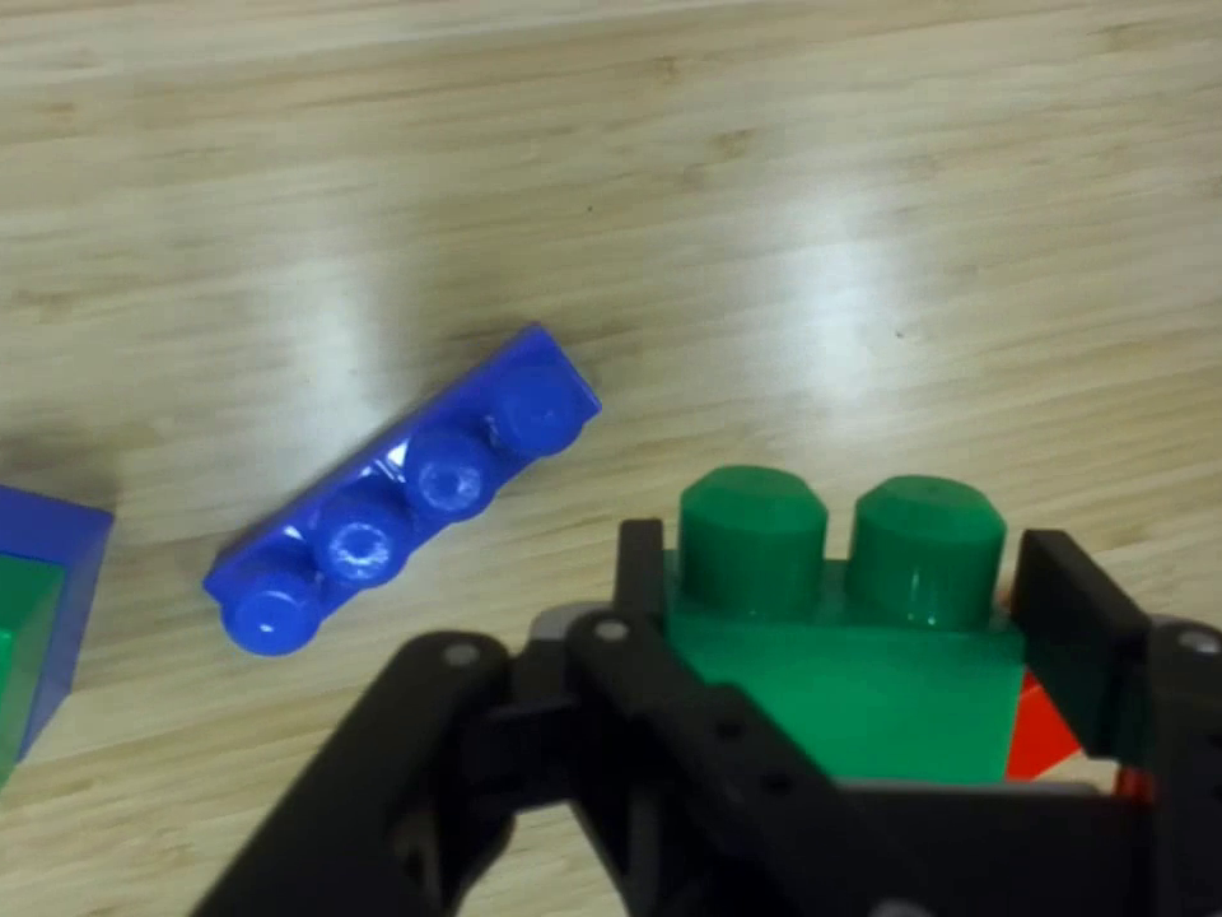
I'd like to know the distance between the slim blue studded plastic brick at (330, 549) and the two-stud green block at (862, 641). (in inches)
6.6in.
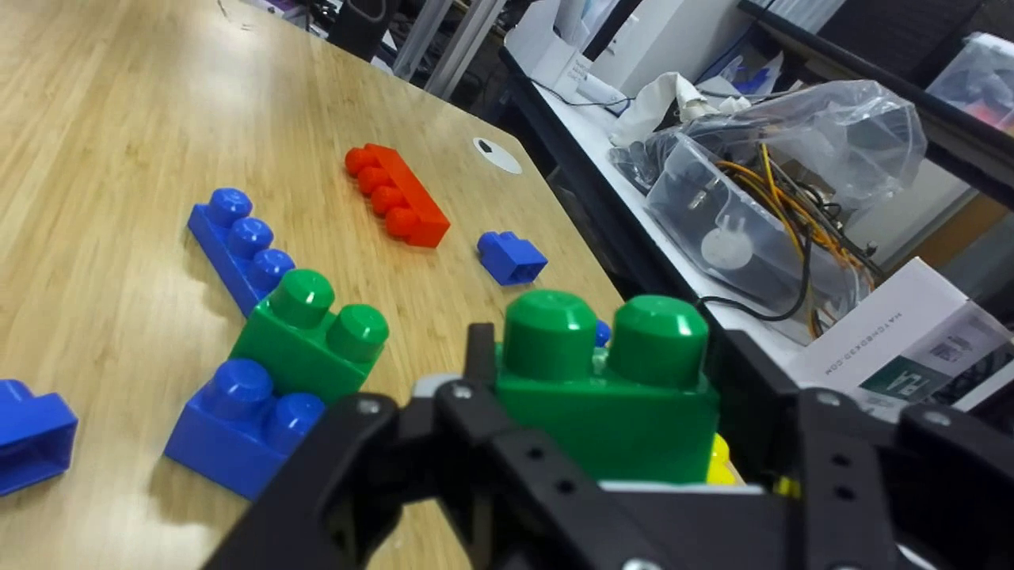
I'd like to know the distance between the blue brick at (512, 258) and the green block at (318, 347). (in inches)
13.2in.
